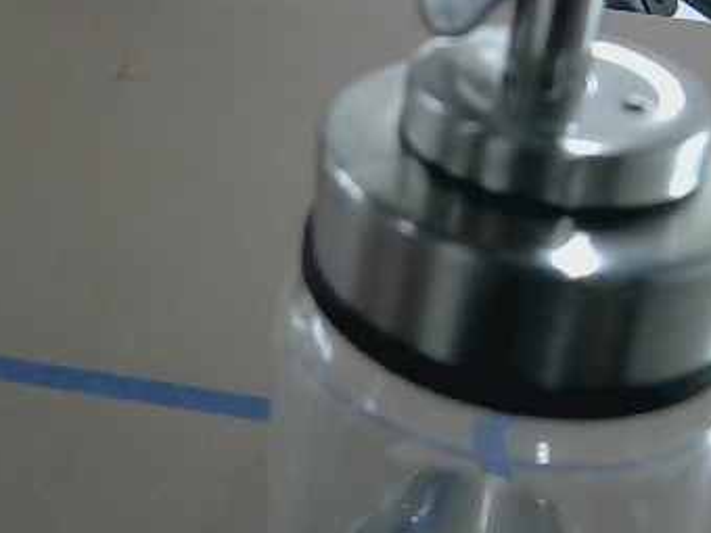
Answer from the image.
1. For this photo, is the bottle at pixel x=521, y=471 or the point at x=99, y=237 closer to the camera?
the bottle at pixel x=521, y=471
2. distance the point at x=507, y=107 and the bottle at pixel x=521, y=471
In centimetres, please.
4.5 cm
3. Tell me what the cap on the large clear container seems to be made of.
It seems to be made of shiny silver metal.
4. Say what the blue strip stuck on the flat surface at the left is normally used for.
Marking or masking surfaces
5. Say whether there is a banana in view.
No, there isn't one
